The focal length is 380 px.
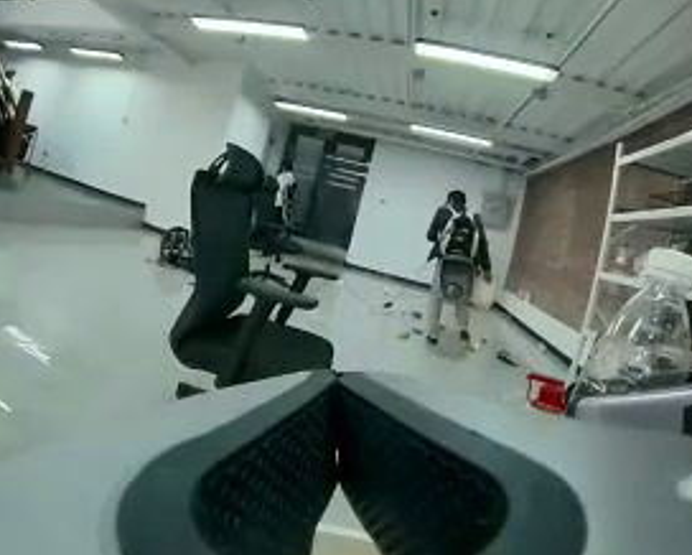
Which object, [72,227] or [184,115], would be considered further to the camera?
[184,115]

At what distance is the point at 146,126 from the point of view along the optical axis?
459.0cm

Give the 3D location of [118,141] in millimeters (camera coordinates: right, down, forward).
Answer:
(-3238, -1803, 4670)

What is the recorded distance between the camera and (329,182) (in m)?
5.33

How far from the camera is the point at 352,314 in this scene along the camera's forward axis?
4087 millimetres

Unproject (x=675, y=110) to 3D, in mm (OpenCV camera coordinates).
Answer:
(2913, -1280, 2559)

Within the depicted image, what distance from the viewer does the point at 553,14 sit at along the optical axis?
2.30m

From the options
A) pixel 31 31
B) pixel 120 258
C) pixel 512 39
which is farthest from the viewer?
pixel 31 31

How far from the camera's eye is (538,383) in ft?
3.29

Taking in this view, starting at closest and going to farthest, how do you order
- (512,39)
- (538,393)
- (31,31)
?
(538,393) < (512,39) < (31,31)

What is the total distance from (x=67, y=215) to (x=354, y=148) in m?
3.86

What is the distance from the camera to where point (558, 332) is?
433.0cm

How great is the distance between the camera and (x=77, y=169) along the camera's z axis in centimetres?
484.2

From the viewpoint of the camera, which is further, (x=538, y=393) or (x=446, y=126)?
(x=446, y=126)

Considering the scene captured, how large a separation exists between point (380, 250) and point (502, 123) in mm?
2483

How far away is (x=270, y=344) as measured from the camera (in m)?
1.43

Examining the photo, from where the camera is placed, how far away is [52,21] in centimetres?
377.0

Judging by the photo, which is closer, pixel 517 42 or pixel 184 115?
pixel 517 42

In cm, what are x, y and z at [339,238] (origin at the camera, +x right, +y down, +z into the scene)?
(-9.0, -56.2, 553.6)

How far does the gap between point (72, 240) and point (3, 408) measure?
294.6cm

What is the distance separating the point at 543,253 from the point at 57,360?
5677mm

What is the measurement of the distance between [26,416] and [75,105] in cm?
532.7

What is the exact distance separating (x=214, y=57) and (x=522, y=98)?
3962 mm
